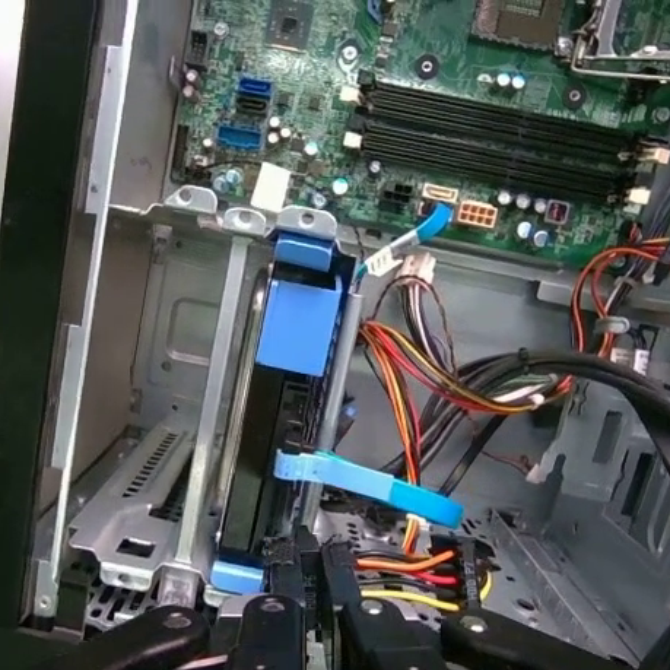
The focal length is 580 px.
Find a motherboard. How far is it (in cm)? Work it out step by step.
Position in the image: (393, 108)
Edge pixels: (181, 73), (669, 147)
Apparent size = √((669 - 181)² + (147 - 73)²) = 494 px
Real size ≈ 24.3 cm
Distance = focal length · real size / apparent size = 580 · 24.3 / 494 = 28.5 cm
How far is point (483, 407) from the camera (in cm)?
26.2
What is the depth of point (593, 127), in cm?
28.5
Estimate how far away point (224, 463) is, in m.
0.190
